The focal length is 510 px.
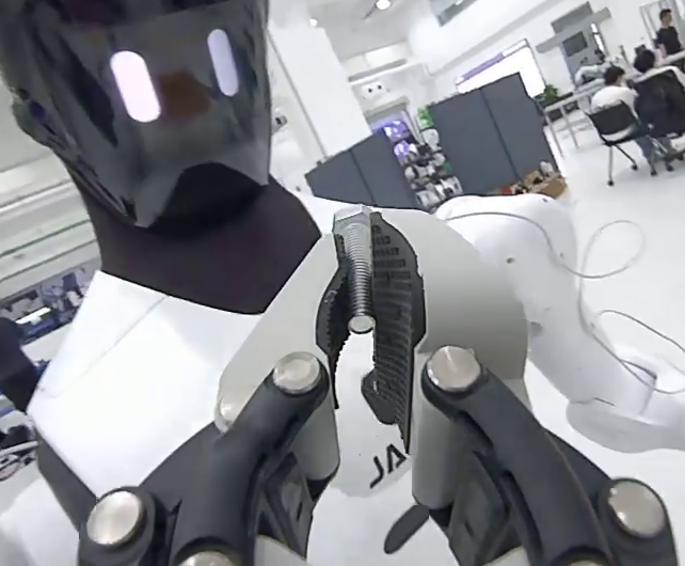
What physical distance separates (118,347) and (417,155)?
13.968ft

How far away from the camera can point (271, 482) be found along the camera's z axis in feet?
0.264

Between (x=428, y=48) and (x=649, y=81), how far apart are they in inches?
128.99

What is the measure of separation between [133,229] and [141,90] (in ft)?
0.312

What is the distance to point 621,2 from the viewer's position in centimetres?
563.4

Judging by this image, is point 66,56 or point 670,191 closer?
point 66,56

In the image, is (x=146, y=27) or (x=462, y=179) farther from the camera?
(x=462, y=179)

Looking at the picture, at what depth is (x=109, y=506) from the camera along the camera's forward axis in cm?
7.5

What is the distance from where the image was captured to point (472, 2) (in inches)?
240.56

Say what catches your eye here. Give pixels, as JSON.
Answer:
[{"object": "bolt", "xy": [357, 274]}]

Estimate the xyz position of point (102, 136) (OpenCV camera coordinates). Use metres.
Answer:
(-0.132, -0.080, 0.287)

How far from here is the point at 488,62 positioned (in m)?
6.079

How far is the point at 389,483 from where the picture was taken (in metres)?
0.270

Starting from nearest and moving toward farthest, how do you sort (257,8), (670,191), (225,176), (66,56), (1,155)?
1. (66,56)
2. (257,8)
3. (225,176)
4. (670,191)
5. (1,155)

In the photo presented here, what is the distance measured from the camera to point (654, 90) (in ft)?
11.951

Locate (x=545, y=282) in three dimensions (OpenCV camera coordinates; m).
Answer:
(0.176, 0.001, 0.443)

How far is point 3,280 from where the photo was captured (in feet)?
17.898

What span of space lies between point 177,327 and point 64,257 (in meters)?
6.030
